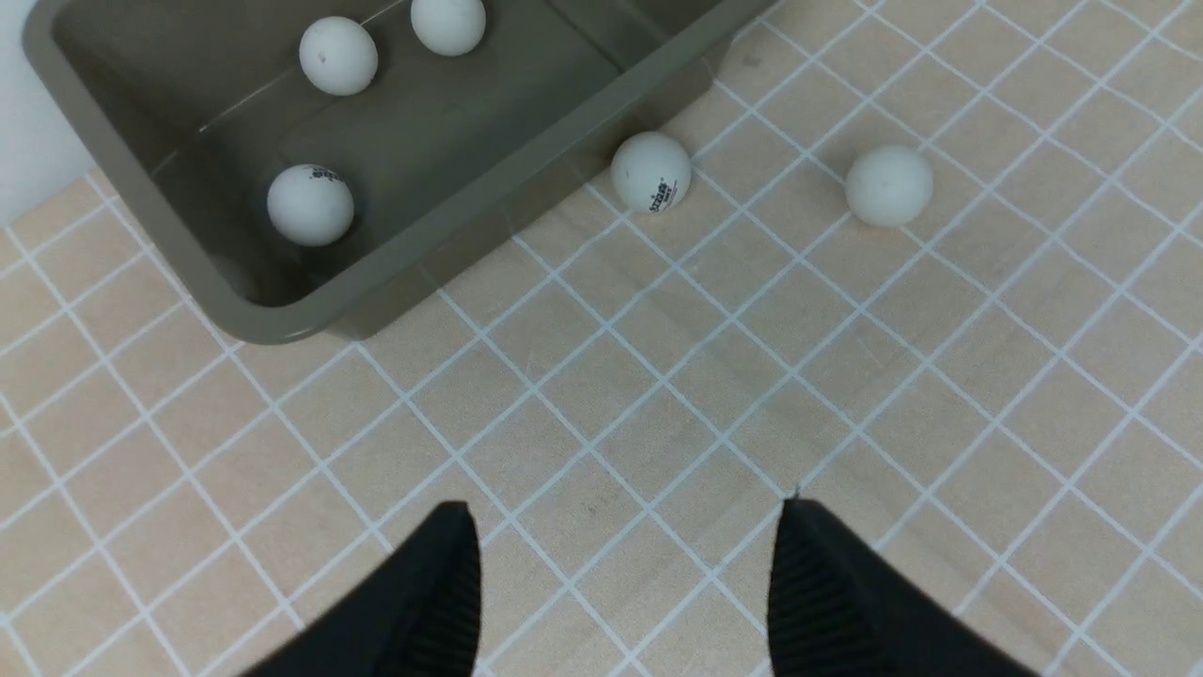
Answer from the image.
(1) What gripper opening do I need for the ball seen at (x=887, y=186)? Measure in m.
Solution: 0.040
